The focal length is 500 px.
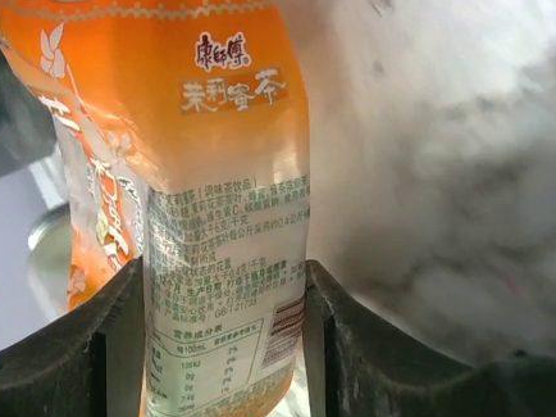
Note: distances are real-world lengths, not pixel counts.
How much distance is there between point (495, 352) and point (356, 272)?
4.2 centimetres

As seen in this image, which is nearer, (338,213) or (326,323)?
(326,323)

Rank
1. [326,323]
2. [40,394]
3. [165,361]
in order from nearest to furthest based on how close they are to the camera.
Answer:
1. [40,394]
2. [326,323]
3. [165,361]

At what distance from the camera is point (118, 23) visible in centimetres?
10.4

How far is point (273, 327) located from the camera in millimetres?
137

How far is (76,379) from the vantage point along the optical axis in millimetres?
77

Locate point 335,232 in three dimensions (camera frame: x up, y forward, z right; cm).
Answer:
(-0.7, 14.4, 1.6)

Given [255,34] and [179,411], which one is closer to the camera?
[255,34]

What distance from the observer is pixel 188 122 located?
10.6 centimetres

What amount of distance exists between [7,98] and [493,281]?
0.230 meters

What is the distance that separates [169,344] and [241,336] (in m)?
0.019

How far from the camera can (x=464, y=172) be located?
10.1 cm

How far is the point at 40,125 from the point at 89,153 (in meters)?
0.184

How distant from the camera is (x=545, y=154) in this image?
0.283 ft

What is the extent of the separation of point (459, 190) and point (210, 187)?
2.05 inches

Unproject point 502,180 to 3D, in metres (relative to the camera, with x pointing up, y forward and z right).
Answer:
(0.005, 0.094, 0.041)

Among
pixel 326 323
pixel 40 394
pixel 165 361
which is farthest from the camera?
pixel 165 361

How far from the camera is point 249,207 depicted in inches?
4.60

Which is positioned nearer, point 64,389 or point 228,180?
point 64,389

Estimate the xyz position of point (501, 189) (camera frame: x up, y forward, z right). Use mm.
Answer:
(4, 95, 42)

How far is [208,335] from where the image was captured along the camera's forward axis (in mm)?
125

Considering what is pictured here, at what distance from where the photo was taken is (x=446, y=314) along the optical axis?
12.1cm

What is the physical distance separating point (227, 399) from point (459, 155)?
0.092 meters
